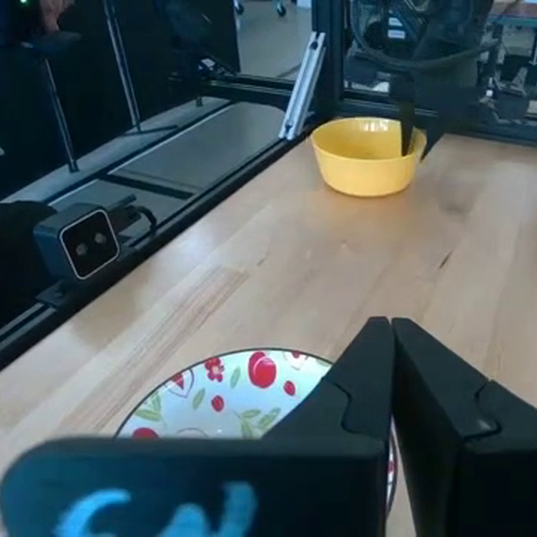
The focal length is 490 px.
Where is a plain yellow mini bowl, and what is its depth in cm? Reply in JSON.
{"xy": [364, 166], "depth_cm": 49.2}
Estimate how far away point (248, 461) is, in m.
0.034
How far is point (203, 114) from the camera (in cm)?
310.2
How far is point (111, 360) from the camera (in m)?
0.329
